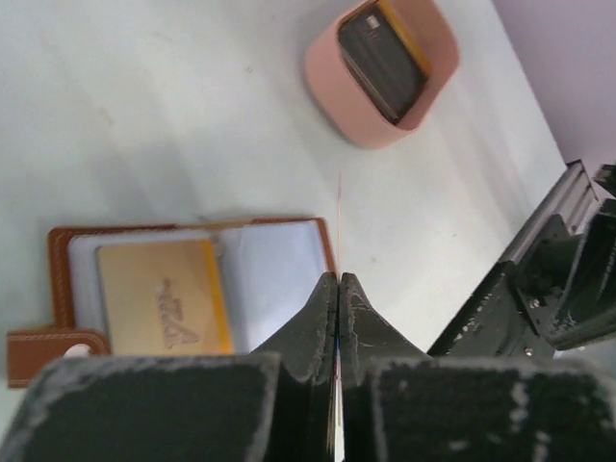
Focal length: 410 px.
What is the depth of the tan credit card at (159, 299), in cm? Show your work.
True span ≈ 5.3 cm
Endpoints: (105, 303), (222, 295)
Span in pixels = √((222 − 105)² + (303 − 295)²) = 117 px
Depth = focal length × true span / span in pixels = 410 × 5.3 / 117 = 18.6 cm
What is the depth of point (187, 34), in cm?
25.6
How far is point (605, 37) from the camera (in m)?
0.62
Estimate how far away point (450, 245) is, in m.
0.39
